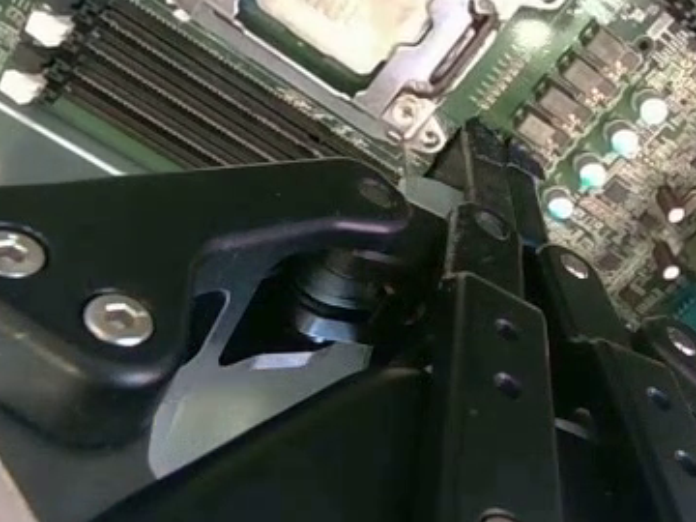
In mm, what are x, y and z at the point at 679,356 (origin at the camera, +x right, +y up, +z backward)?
(48, -14, -108)

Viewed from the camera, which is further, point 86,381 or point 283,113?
point 283,113

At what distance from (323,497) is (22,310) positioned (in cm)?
3.1

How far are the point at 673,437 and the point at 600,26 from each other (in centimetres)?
15.3

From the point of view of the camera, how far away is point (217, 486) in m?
0.066

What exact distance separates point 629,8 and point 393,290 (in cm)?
13.7

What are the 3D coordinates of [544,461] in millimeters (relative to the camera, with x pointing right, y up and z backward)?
(19, -19, -74)

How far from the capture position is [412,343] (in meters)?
0.101

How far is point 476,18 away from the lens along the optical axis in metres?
0.207

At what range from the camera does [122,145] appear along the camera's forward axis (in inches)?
9.68

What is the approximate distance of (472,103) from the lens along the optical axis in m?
0.225

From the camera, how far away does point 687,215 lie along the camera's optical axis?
0.779ft

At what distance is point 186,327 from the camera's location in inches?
2.99

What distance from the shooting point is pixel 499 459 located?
72mm

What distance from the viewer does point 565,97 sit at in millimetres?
214

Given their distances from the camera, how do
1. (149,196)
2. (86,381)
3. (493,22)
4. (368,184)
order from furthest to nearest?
1. (493,22)
2. (368,184)
3. (149,196)
4. (86,381)

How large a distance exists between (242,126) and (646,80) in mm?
122

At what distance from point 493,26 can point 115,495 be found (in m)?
0.172

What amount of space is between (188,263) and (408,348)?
0.032m

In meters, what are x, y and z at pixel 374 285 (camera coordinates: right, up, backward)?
(0.004, -0.003, -0.111)

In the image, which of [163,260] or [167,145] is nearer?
[163,260]

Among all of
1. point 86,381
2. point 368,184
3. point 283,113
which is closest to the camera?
point 86,381

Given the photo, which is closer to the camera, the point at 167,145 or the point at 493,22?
the point at 493,22
